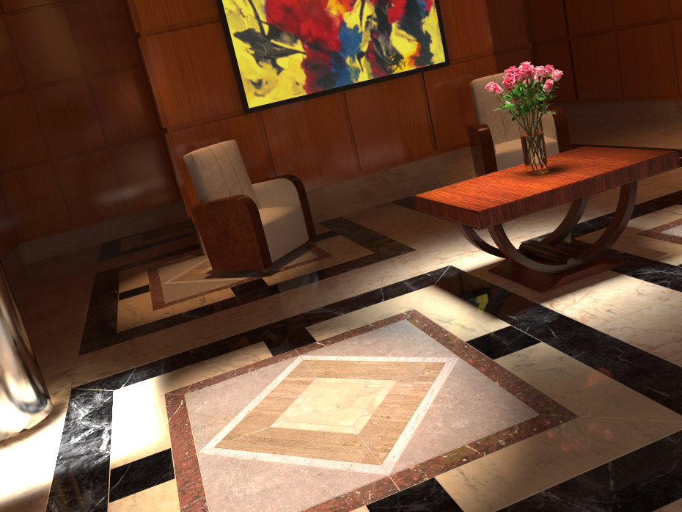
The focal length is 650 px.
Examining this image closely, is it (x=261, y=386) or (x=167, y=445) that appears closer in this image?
(x=167, y=445)

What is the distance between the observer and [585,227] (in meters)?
4.18

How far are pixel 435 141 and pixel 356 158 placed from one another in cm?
83

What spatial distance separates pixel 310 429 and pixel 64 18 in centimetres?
620

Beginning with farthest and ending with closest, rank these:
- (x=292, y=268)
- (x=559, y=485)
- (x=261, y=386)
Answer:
(x=292, y=268) → (x=261, y=386) → (x=559, y=485)

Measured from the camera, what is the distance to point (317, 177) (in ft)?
19.5

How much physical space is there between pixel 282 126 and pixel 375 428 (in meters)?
3.79

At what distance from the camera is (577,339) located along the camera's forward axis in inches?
109

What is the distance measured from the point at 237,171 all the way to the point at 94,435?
272 centimetres

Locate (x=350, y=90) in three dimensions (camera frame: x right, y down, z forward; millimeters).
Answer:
(90, -1508, 5864)

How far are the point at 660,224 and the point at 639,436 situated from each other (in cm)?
223

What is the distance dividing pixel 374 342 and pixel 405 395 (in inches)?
23.1

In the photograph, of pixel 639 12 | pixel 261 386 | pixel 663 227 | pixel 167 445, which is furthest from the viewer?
pixel 639 12

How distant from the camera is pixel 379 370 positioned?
2905 millimetres

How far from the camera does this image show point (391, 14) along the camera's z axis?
227 inches

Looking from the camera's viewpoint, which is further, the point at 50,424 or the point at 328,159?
the point at 328,159

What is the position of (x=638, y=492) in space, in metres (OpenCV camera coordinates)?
(0.82, 0.65, 1.85)

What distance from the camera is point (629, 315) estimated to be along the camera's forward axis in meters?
2.88

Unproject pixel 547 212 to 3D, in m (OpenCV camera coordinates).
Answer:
(1.49, -0.32, 4.71)

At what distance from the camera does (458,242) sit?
4486mm

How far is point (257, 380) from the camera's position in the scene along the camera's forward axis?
3.08 metres

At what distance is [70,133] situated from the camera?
7.19 m

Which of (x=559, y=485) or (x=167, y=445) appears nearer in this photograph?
(x=559, y=485)
